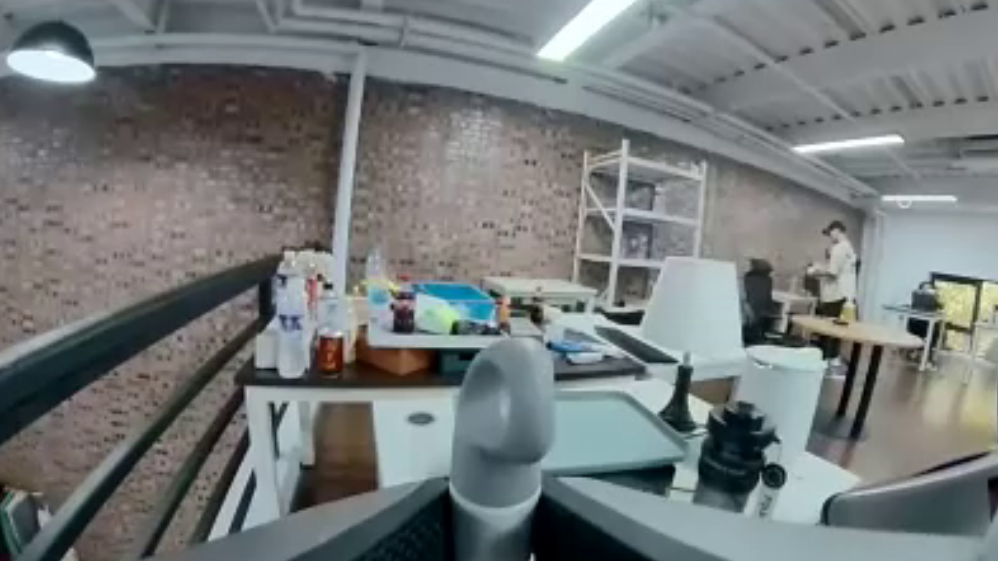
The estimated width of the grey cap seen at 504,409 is 2.3 centimetres.
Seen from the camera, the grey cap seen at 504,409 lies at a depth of 8.3 centimetres.
